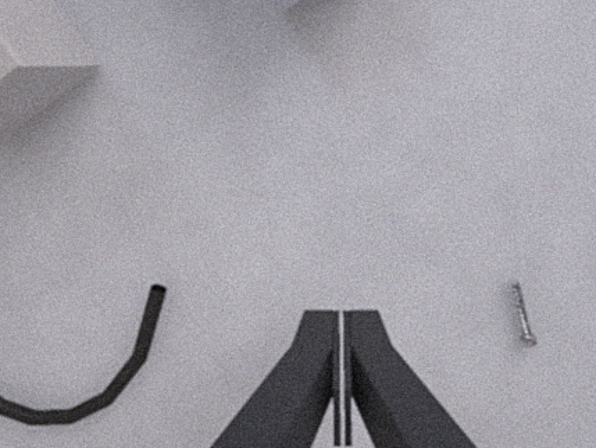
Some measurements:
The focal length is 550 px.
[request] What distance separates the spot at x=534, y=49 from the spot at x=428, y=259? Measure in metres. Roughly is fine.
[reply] 0.08 m
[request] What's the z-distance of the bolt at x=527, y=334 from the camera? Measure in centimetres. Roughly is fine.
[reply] 19 cm
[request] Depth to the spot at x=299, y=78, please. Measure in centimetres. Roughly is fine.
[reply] 18 cm
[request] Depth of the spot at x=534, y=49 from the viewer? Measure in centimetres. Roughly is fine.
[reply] 17 cm
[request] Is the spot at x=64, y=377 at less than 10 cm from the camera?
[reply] nope
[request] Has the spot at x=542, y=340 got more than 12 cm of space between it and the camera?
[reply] yep
